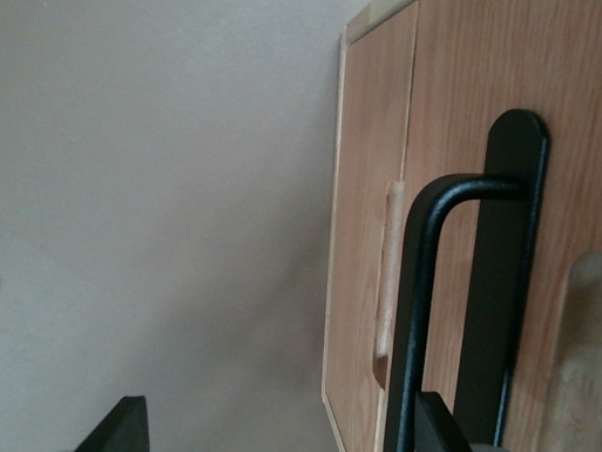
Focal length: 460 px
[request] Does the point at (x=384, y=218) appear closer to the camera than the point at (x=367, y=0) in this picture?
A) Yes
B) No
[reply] A) Yes
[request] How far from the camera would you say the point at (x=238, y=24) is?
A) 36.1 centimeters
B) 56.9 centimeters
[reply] A) 36.1 centimeters
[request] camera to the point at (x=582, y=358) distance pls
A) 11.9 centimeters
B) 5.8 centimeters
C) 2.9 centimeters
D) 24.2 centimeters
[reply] A) 11.9 centimeters
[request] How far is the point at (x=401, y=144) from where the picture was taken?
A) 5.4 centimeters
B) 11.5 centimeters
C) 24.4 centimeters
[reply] C) 24.4 centimeters
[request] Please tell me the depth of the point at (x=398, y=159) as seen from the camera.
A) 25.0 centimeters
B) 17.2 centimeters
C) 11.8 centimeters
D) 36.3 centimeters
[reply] A) 25.0 centimeters
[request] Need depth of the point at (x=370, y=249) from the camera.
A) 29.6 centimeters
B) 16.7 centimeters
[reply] A) 29.6 centimeters
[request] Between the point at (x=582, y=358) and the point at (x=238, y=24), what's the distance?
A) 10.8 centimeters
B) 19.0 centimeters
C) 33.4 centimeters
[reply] C) 33.4 centimeters
